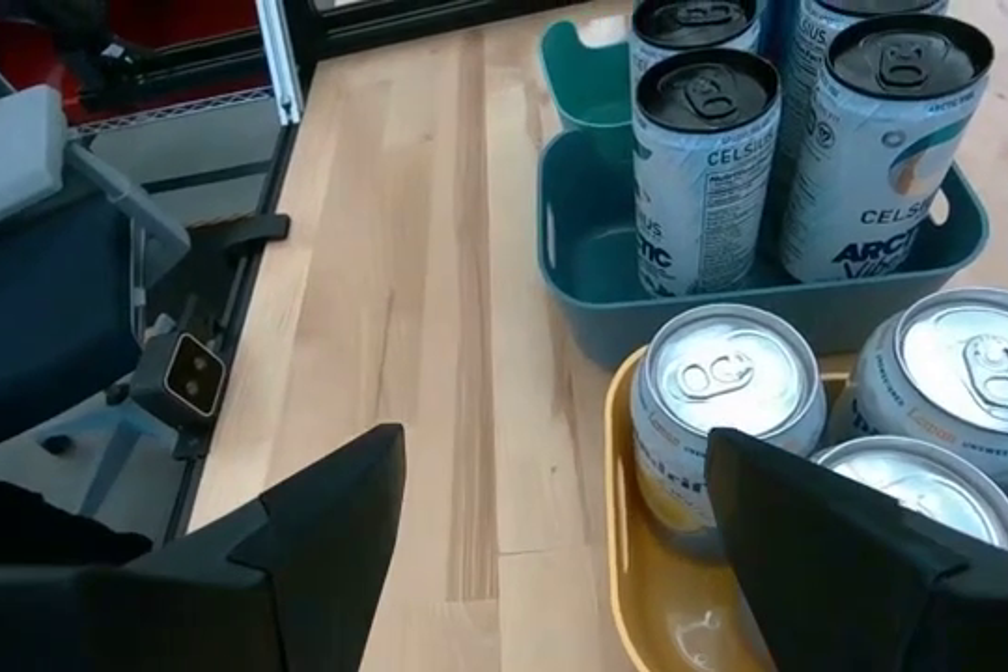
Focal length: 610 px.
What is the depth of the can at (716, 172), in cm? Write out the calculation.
True size ≈ 5.2 cm
Opposite edges: (635, 172), (768, 172)
Apparent size = 768 - 635 = 133 px
Depth = focal length · true size / apparent size = 610 · 5.2 / 133 = 23.8 cm
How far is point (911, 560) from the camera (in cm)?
6.1
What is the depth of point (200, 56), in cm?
68.9
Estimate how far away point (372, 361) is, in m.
0.397
